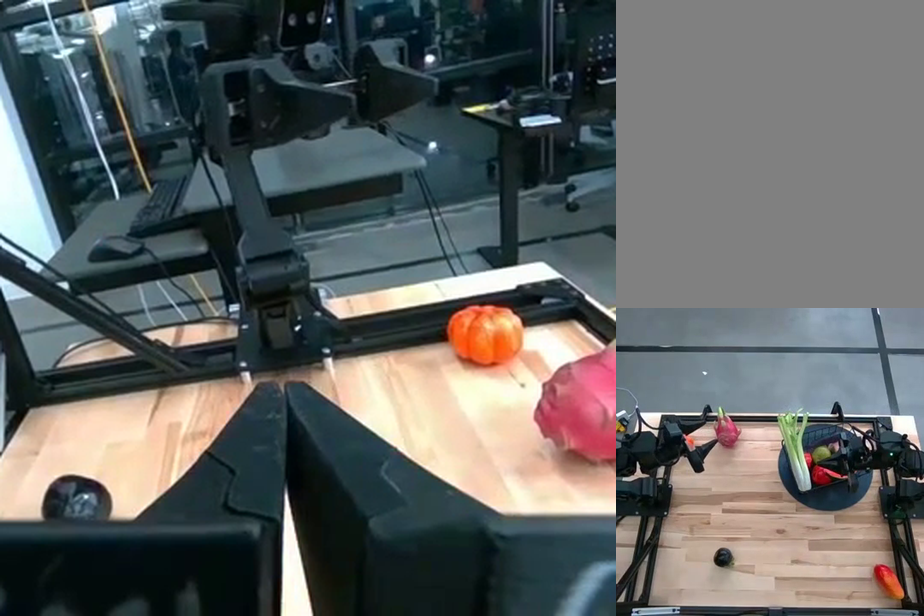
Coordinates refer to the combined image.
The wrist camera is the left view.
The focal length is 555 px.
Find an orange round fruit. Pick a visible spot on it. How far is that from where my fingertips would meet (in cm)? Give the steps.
Where the fingertips would meet: at (290, 401), depth ~ 10.9 cm
Orange round fruit: at (486, 334), depth ~ 61.7 cm
Ahead = object depth - fingertip depth = 61.7 - 10.9 = 50.8 cm
Right of the fingertips ~ 26.9 cm
Down from the fingertips ~ 1.2 cm
Distance = sqrt(ahead**2 + right**2 + down**2) = sqrt(50.8**2 + 26.9**2 + 1.2**2) = 57.5 cm
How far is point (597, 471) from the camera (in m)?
0.462
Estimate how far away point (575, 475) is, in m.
0.466
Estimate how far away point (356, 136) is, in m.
1.339
